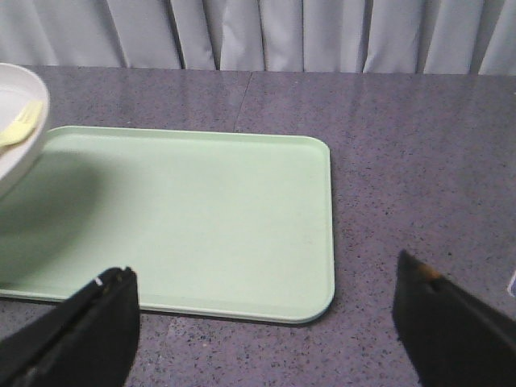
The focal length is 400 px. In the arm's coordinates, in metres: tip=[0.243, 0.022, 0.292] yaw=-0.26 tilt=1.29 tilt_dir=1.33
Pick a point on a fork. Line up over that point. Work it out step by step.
Fork: pixel (18, 131)
Where the gripper would land: below the image
Error right in the image ≈ -0.227 m
Error up in the image ≈ 0.250 m
Image right, in the arm's axes = (cos(yaw), sin(yaw)) = (cos(-0.26), sin(-0.26)) = (0.966, -0.257)
Image up, in the arm's axes = (-sin(yaw), cos(yaw)) = (0.257, 0.966)
Move = error right * image right + error up * image up = -0.227 * (0.966, -0.257) + 0.250 * (0.257, 0.966) = (-0.155, 0.300) m
Goal = tip + move = (0.243, 0.022) + (-0.155, 0.300) = (0.088, 0.322) m
Length of the move = sqrt((-0.155)^2 + 0.300^2) = 0.338 m
Lined up before moving (within 0.02 m)? 0.338 >= 0.02, so no
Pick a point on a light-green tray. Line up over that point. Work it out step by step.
Light-green tray: pixel (218, 218)
Where the gripper would land: below the image
Error right in the image ≈ -0.054 m
Error up in the image ≈ 0.231 m
Image right, in the arm's axes = (cos(yaw), sin(yaw)) = (cos(-0.26), sin(-0.26)) = (0.966, -0.257)
Image up, in the arm's axes = (-sin(yaw), cos(yaw)) = (0.257, 0.966)
Move = error right * image right + error up * image up = -0.054 * (0.966, -0.257) + 0.231 * (0.257, 0.966) = (0.007, 0.237) m
Goal = tip + move = (0.243, 0.022) + (0.007, 0.237) = (0.250, 0.259) m
Length of the move = sqrt(0.007^2 + 0.237^2) = 0.237 m
Lined up before moving (within 0.02 m)? 0.237 >= 0.02, so no
